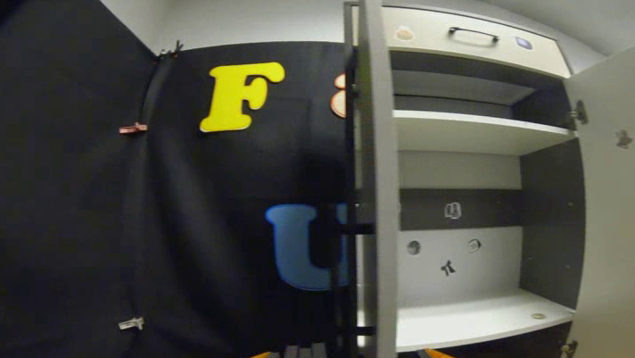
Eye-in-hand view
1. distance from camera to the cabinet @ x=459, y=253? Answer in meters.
0.678 meters, roughly.
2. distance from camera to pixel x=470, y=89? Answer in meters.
0.673 meters, roughly.
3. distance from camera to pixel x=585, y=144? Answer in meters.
0.418 meters, roughly.
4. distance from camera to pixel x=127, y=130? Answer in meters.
0.771 meters, roughly.
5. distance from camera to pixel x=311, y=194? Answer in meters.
0.976 meters, roughly.
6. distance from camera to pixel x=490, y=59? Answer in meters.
0.504 meters, roughly.
